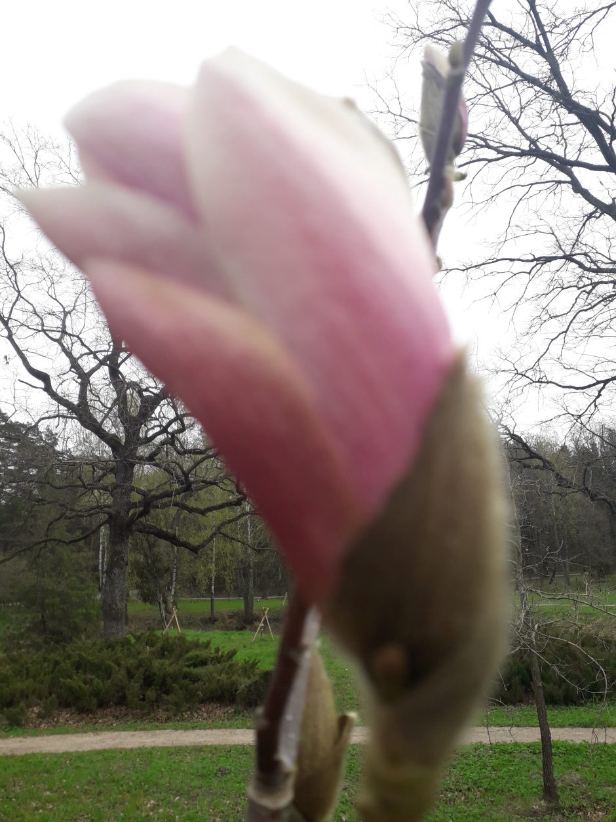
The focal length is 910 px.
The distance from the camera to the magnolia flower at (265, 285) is 13.3 cm.
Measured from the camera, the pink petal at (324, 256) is 13.3 cm away.
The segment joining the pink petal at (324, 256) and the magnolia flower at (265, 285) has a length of 0.9 cm.
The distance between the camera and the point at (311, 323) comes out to 13.3 cm.
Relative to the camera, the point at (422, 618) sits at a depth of 13.3 cm.
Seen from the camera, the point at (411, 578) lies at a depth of 13.3 cm.
